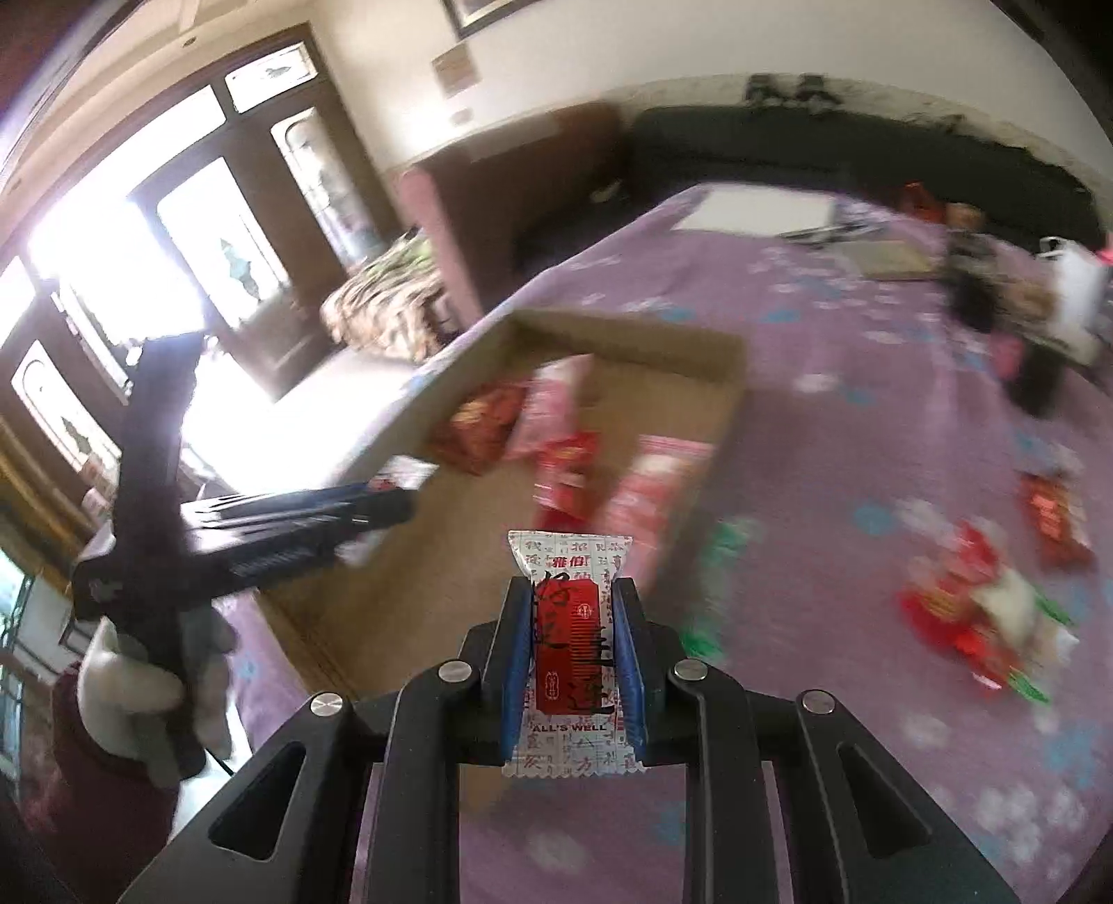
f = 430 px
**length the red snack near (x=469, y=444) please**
0.075 m

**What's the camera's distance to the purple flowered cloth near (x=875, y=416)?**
0.217 m

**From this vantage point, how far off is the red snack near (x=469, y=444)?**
0.279 m

